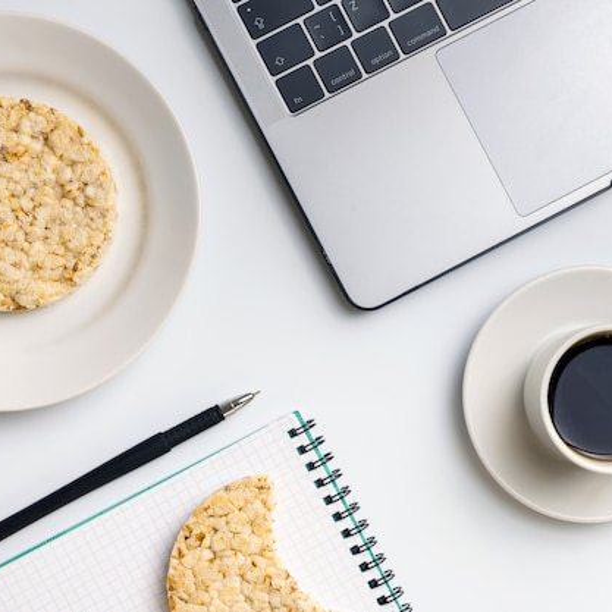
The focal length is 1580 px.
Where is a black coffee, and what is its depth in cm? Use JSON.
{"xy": [608, 396], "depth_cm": 69.6}
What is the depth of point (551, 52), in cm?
70.9
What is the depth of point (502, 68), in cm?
70.8
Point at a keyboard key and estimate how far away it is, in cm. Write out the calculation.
Pixel: (285, 49)
Edge pixels: (264, 60), (307, 37)
Apparent size = √((307 - 264)² + (60 - 37)²) = 49 px
True size ≈ 2.1 cm
Depth = focal length · true size / apparent size = 1580 · 2.1 / 49 = 67.7 cm
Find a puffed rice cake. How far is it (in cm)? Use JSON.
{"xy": [8, 204], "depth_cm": 69.6}
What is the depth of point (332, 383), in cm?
72.7
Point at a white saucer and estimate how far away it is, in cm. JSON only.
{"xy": [508, 379], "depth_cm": 71.6}
